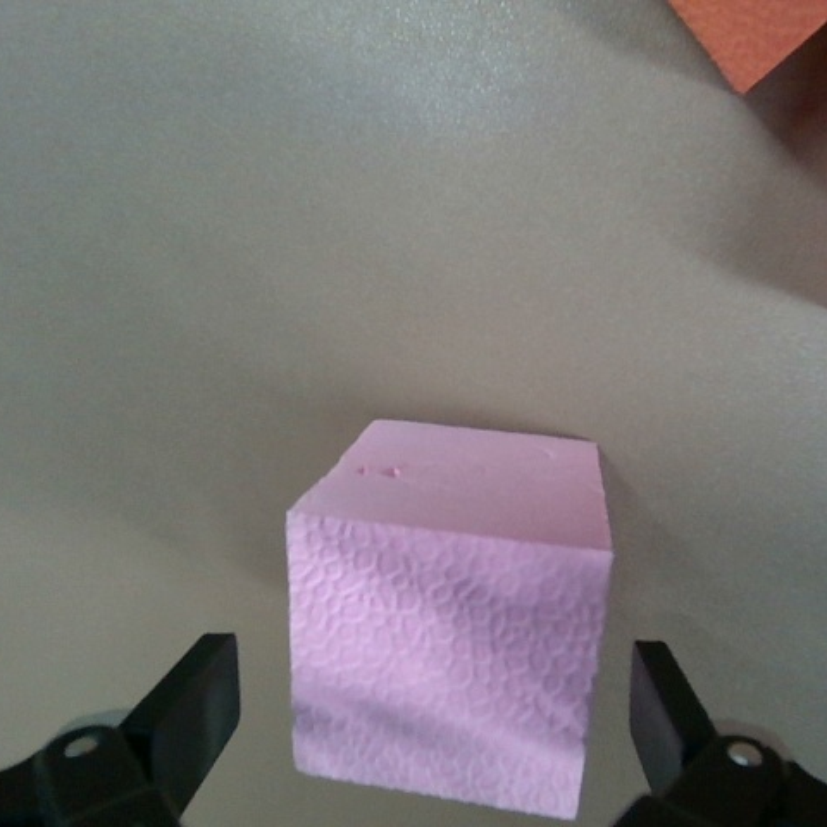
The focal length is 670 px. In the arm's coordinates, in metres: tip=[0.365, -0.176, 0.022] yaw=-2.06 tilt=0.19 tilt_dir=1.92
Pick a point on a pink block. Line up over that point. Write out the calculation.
Pink block: pixel (450, 555)
Spot straight below the gripper: (435, 673)
Error right in the image ≈ 0.011 m
Error up in the image ≈ 0.047 m
Image right, in the arm's axes = (cos(yaw), sin(yaw)) = (cos(-2.06), sin(-2.06)) = (-0.470, -0.883)
Image up, in the arm's axes = (-sin(yaw), cos(yaw)) = (0.883, -0.470)
Move = error right × image right + error up × image up = 0.011 × (-0.470, -0.883) + 0.047 × (0.883, -0.470) = (0.036, -0.032) m
New position = tip + move = (0.365, -0.176) + (0.036, -0.032) = (0.401, -0.208) m
Distance to move = √(0.036² + (-0.032)²) = 0.048 m
Lined up before the move (within 0.02 m)? 0.048 ≥ 0.02, so no
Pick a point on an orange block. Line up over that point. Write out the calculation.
Orange block: pixel (750, 35)
Spot straight below the gripper: (435, 673)
Error right in the image ≈ 0.065 m
Error up in the image ≈ 0.139 m
Image right, in the arm's axes = (cos(yaw), sin(yaw)) = (cos(-2.06), sin(-2.06)) = (-0.470, -0.883)
Image up, in the arm's axes = (-sin(yaw), cos(yaw)) = (0.883, -0.470)
Move = error right × image right + error up × image up = 0.065 × (-0.470, -0.883) + 0.139 × (0.883, -0.470) = (0.092, -0.123) m
New position = tip + move = (0.365, -0.176) + (0.092, -0.123) = (0.457, -0.299) m
Distance to move = √(0.092² + (-0.123)²) = 0.154 m
Lined up before the move (within 0.02 m)? 0.154 ≥ 0.02, so no
